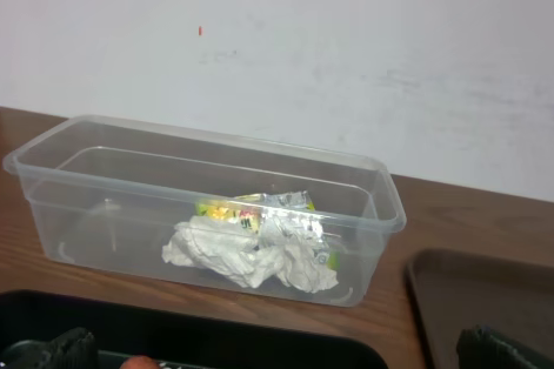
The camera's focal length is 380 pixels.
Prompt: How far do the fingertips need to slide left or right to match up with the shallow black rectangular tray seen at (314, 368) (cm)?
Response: 2.7 centimeters to the right

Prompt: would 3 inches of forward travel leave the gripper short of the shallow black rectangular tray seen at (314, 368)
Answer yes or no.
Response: Yes

